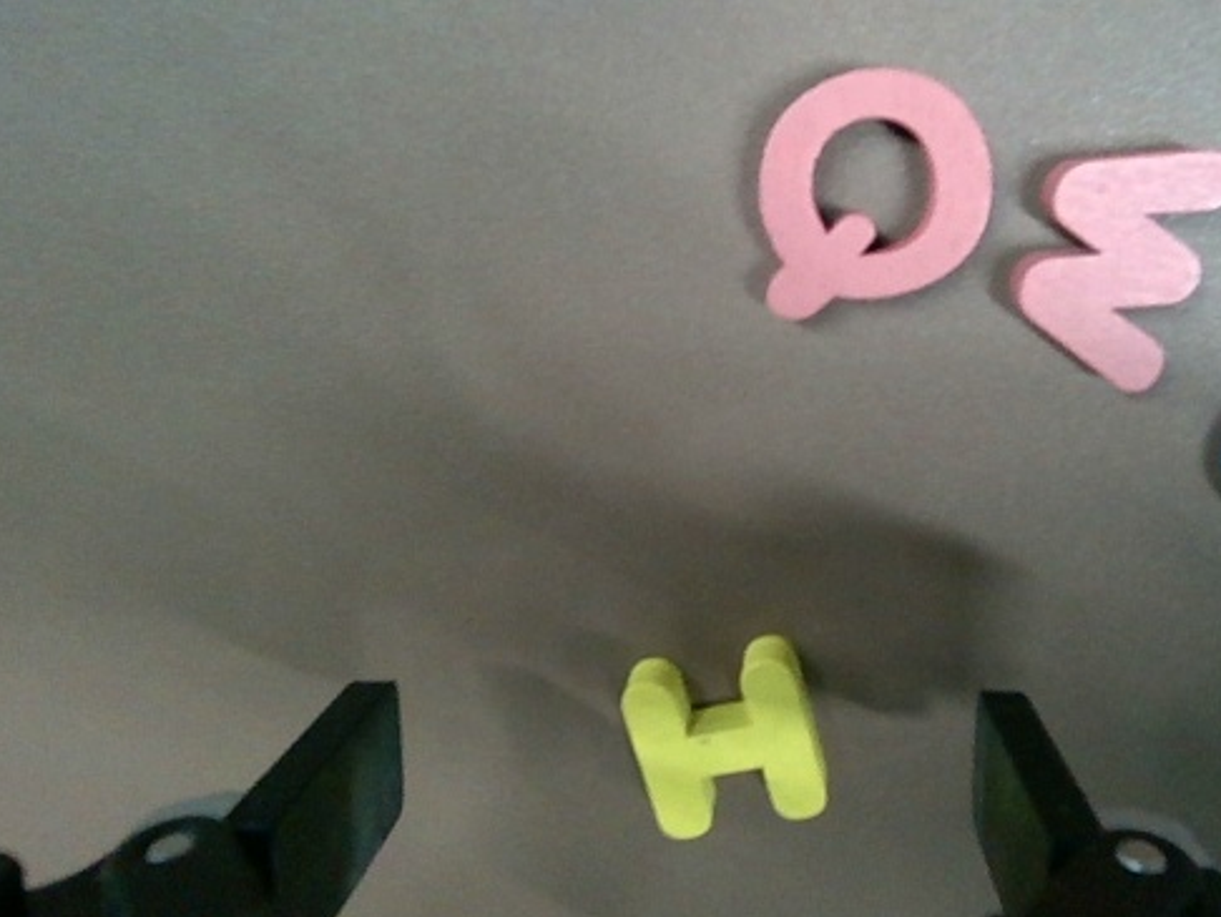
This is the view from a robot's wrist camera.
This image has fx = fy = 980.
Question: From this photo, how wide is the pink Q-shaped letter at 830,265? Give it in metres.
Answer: approx. 0.032 metres

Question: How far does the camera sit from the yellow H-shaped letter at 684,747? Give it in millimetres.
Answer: approx. 162 millimetres

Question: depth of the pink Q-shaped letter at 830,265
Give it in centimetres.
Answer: approx. 13.8 centimetres

